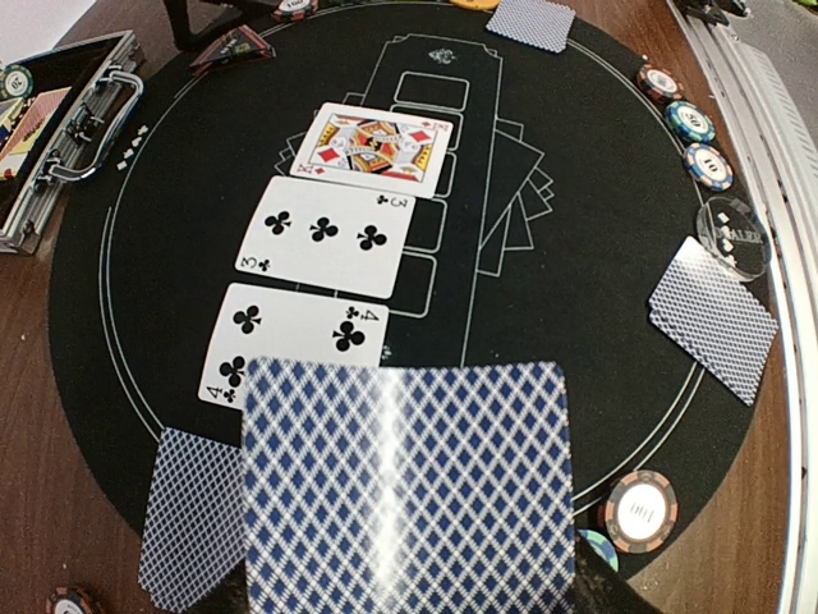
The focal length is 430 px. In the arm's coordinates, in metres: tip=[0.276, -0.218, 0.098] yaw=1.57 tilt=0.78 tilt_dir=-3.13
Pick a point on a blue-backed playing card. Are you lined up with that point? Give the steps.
Blue-backed playing card: pixel (407, 493)
Going straight down, the gripper lands at: (425, 543)
Error right in the image ≈ -0.003 m
Error up in the image ≈ 0.014 m
Image right, in the arm's axes = (cos(yaw), sin(yaw)) = (cos(1.57), sin(1.57)) = (0.001, 1.000)
Image up, in the arm's axes = (-sin(yaw), cos(yaw)) = (-1.000, 0.001)
Move = error right × image right + error up × image up = -0.003 × (0.001, 1.000) + 0.014 × (-1.000, 0.001) = (-0.014, -0.003) m
Goal = tip + move = (0.276, -0.218) + (-0.014, -0.003) = (0.262, -0.221) m
Length of the move = √((-0.014)² + (-0.003)²) = 0.014 m
Lined up (within 0.02 m)? 0.014 < 0.02, so yes
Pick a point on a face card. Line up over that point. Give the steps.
Face card: pixel (373, 141)
Going straight down, the gripper lands at: (425, 543)
Error right in the image ≈ -0.031 m
Error up in the image ≈ 0.199 m
Image right, in the arm's axes = (cos(yaw), sin(yaw)) = (cos(1.57), sin(1.57)) = (0.001, 1.000)
Image up, in the arm's axes = (-sin(yaw), cos(yaw)) = (-1.000, 0.001)
Move = error right × image right + error up × image up = -0.031 × (0.001, 1.000) + 0.199 × (-1.000, 0.001) = (-0.199, -0.031) m
Goal = tip + move = (0.276, -0.218) + (-0.199, -0.031) = (0.077, -0.249) m
Length of the move = √((-0.199)² + (-0.031)²) = 0.201 m
Lined up already (within 0.02 m)? 0.201 ≥ 0.02, so no
